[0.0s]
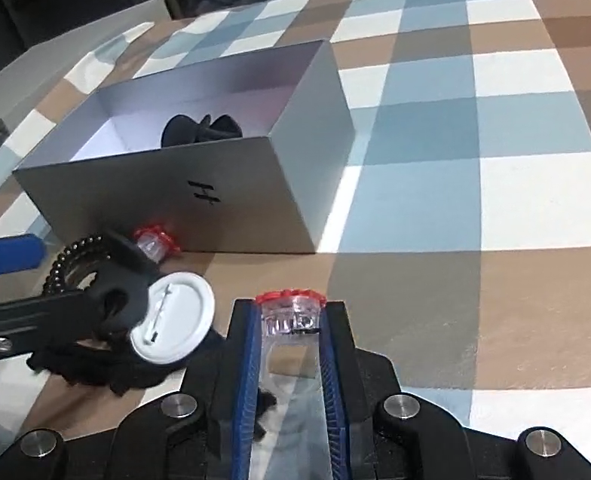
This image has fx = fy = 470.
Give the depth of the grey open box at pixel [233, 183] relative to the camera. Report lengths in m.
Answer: 0.19 m
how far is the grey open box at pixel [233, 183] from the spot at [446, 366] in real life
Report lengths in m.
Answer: 0.11 m
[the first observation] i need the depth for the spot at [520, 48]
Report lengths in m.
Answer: 0.29 m
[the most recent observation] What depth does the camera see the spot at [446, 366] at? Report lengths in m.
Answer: 0.15 m
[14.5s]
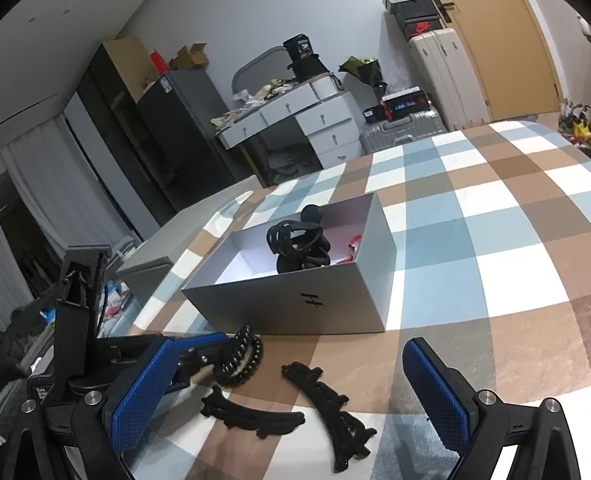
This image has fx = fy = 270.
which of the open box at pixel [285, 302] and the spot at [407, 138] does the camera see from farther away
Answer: The spot at [407, 138]
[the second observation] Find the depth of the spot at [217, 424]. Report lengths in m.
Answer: 0.17 m
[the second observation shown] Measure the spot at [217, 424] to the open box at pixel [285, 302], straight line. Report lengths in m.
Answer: 0.11 m
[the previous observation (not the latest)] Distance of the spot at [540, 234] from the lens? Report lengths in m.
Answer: 0.18 m
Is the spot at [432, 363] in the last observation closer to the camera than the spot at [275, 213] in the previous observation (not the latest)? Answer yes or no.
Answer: Yes
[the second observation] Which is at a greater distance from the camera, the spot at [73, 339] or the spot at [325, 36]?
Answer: The spot at [325, 36]
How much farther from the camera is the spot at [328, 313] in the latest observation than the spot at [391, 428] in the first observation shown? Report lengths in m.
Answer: 0.11 m
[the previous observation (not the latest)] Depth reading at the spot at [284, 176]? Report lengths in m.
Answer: 0.18 m
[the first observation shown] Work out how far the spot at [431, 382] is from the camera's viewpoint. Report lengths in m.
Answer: 0.15 m
